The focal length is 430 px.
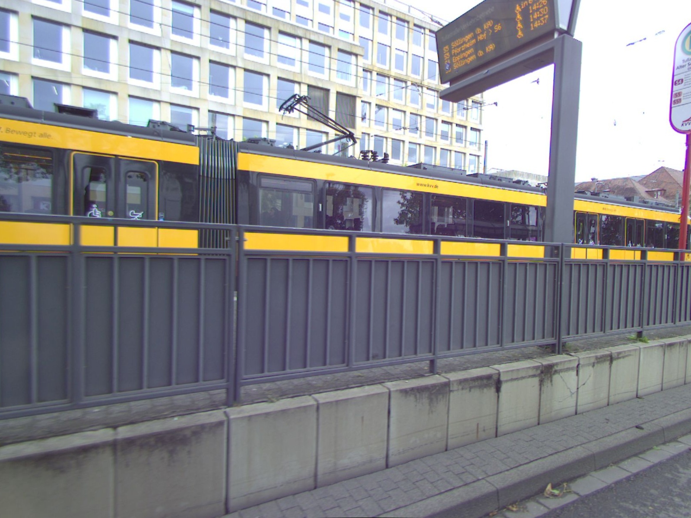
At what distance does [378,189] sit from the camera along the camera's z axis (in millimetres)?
11892

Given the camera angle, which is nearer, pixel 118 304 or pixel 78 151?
pixel 118 304

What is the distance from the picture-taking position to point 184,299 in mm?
2245

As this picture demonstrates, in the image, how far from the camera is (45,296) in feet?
6.46

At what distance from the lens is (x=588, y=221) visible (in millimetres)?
16995

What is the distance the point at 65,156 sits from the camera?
8.56m

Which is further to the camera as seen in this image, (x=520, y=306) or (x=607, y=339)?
(x=607, y=339)

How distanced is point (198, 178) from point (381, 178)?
4854 mm

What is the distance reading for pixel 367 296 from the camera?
277 cm

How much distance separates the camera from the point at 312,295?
102 inches

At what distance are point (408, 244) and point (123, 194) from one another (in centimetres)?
731

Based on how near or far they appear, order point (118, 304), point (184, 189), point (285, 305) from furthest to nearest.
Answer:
point (184, 189), point (285, 305), point (118, 304)

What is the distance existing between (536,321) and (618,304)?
131 centimetres

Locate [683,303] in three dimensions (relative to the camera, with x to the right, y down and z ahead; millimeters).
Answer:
(4097, 515, 4897)

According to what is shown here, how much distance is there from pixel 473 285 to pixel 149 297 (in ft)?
7.23

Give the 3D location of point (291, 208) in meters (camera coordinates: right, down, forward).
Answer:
(-1.34, -1.21, 10.75)

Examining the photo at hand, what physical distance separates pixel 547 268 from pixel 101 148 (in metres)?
8.73

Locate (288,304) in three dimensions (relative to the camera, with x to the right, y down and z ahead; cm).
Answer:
(-33, 26, 253)

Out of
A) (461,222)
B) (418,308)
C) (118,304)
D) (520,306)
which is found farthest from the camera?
(461,222)

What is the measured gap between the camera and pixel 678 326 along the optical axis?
494 centimetres

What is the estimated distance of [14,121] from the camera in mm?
8264

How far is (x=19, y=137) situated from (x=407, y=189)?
349 inches
